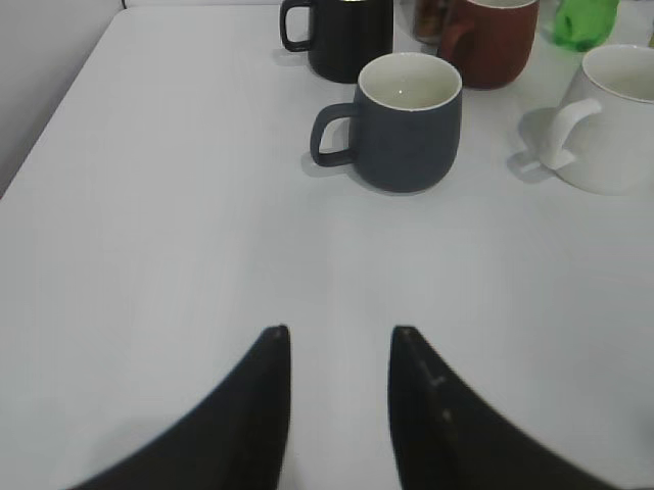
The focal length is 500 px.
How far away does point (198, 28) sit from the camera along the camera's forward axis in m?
0.599

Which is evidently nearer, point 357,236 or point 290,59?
point 357,236

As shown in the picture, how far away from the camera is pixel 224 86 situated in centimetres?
51.4

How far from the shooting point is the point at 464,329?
1.051ft

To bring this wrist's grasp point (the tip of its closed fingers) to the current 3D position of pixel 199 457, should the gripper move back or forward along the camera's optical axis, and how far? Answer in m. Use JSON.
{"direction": "back", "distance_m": 0.052}

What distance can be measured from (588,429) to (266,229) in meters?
0.242

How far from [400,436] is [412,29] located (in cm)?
56.8

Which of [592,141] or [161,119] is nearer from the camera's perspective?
[592,141]

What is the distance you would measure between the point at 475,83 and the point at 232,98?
24.0cm

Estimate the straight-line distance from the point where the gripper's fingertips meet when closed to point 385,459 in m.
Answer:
0.175

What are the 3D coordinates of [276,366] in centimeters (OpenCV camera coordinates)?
(-1.0, 2.7, 9.7)

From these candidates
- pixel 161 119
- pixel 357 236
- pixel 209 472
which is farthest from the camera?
pixel 161 119

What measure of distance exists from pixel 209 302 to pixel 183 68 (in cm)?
30.7

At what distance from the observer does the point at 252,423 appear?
0.255ft

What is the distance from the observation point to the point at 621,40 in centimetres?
57.0

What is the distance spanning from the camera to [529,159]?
1.410 ft

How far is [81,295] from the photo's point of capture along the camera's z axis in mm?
342

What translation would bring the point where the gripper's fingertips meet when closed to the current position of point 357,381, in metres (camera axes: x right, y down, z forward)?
(0.015, 0.055, 0.178)

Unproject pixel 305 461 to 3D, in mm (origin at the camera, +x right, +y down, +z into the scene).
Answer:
(-12, 124, 268)

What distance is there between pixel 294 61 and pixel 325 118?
19.4cm

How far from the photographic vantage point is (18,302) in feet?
1.114

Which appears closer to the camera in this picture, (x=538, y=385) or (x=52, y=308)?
(x=538, y=385)

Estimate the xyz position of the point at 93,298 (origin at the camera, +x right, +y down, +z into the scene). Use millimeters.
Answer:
(-157, 48, 341)

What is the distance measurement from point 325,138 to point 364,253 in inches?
5.41

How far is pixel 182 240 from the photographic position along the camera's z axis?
14.75 inches

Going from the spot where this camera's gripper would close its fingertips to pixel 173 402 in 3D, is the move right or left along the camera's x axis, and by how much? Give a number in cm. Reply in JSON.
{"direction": "left", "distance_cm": 9.1}

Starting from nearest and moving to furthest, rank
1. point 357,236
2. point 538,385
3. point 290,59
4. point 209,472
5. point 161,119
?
point 209,472 < point 538,385 < point 357,236 < point 161,119 < point 290,59
